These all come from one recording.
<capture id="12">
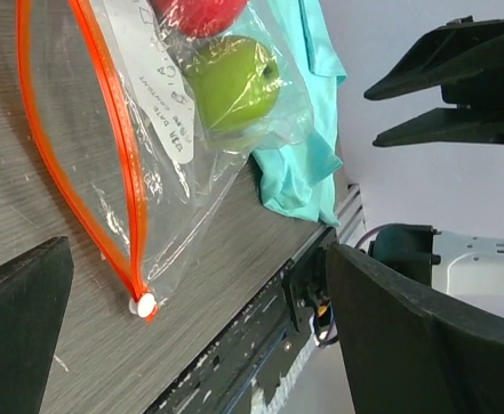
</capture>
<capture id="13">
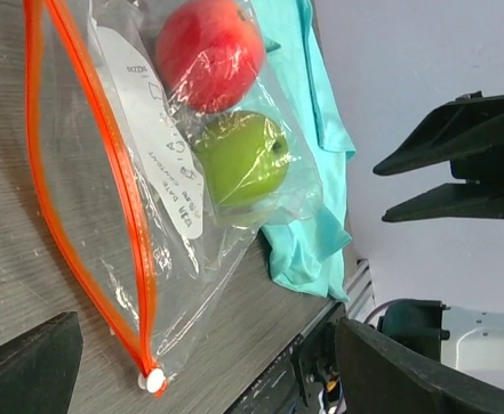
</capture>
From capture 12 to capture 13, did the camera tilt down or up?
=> Up.
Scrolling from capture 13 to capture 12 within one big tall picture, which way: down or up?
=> Down.
